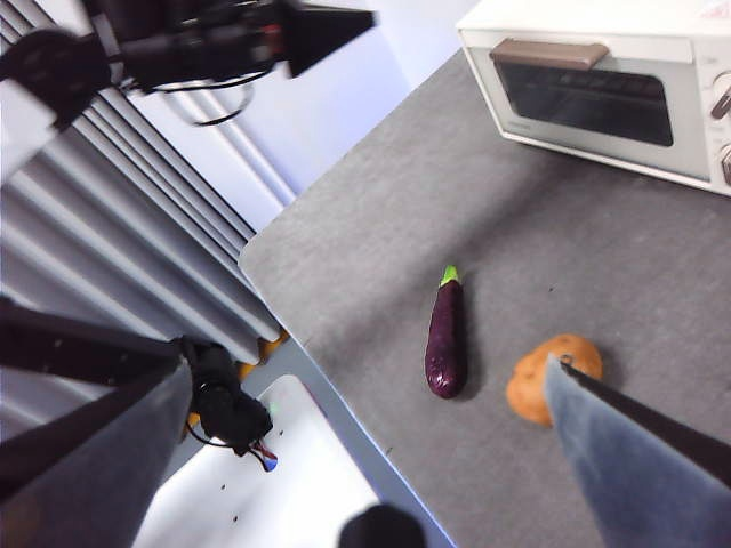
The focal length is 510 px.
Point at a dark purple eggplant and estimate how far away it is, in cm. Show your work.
Location: (446, 360)
Endpoints: (430, 331), (465, 331)
Span in pixels = 465 - 430 = 35 px
True span ~ 4.0 cm
Depth = focal length * true span / span in pixels = 510 * 4.0 / 35 = 58.3 cm
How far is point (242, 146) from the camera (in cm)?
154.8
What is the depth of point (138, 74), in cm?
37.9
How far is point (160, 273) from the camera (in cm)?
159.3
